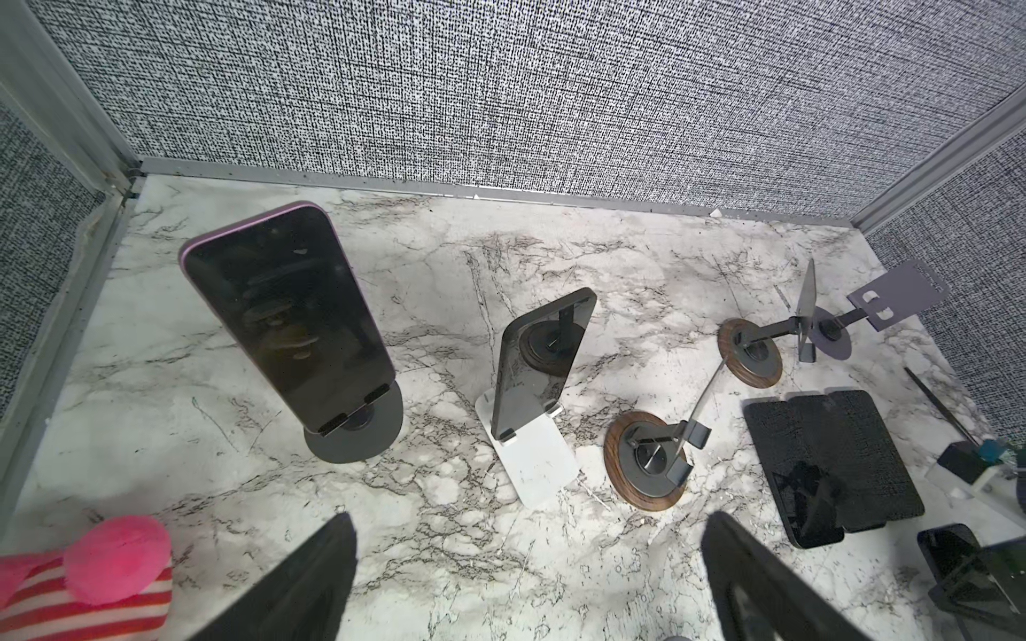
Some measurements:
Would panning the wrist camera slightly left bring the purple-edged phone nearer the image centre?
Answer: Yes.
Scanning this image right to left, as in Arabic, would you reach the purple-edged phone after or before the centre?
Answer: After.
